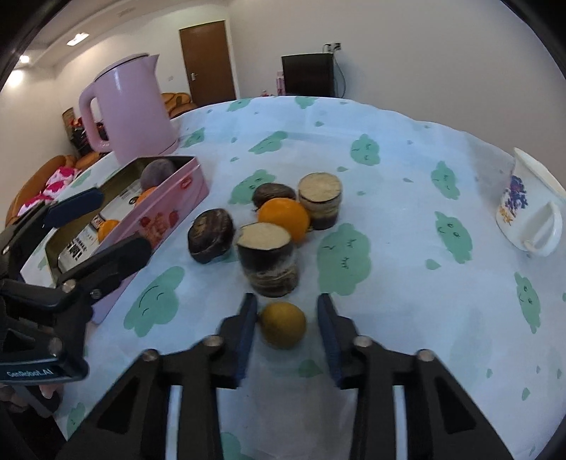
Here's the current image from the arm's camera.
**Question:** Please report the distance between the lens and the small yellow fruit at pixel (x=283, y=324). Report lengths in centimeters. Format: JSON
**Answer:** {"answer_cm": 10.7}

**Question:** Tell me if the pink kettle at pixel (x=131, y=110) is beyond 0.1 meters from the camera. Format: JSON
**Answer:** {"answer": true}

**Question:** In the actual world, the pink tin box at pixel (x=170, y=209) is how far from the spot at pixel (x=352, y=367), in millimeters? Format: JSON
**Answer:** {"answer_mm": 201}

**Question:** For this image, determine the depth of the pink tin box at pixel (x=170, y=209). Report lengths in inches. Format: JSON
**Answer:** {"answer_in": 7.5}

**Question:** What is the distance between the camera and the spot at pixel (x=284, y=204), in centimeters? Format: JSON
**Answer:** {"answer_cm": 16.0}

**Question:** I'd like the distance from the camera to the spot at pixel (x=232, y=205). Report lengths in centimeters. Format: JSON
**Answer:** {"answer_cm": 21.6}

